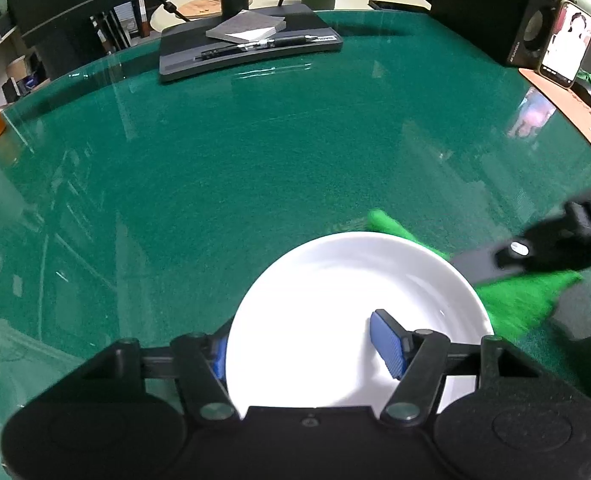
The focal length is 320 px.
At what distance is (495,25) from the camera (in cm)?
33.8

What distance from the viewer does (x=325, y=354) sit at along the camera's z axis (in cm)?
13.9

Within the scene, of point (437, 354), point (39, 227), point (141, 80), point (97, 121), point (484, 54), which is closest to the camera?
point (437, 354)

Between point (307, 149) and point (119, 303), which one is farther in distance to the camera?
point (307, 149)

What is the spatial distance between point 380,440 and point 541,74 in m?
0.60

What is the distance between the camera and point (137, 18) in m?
2.00

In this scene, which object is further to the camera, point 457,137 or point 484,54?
point 484,54

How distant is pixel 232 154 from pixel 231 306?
12.5 centimetres

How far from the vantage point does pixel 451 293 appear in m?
0.14

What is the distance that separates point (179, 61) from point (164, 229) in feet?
0.76

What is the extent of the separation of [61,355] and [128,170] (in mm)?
157

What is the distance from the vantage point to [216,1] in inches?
23.56

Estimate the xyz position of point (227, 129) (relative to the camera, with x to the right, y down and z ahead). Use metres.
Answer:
(-0.059, -0.095, 0.260)

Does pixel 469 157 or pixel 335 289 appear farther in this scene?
pixel 469 157

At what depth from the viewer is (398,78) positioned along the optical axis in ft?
1.02

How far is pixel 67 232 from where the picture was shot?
207 mm

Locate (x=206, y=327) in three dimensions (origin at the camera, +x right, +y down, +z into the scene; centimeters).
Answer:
(-5.1, 5.0, 17.3)

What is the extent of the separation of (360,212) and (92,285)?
19.3 cm

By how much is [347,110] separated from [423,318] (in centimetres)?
20.5

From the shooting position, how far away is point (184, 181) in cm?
23.0

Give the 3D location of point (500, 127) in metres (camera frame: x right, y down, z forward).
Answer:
(0.220, -0.124, 0.276)

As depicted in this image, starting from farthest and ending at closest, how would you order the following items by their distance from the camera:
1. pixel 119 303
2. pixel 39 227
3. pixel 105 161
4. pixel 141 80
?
pixel 141 80 → pixel 105 161 → pixel 39 227 → pixel 119 303

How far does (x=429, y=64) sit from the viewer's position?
0.34m
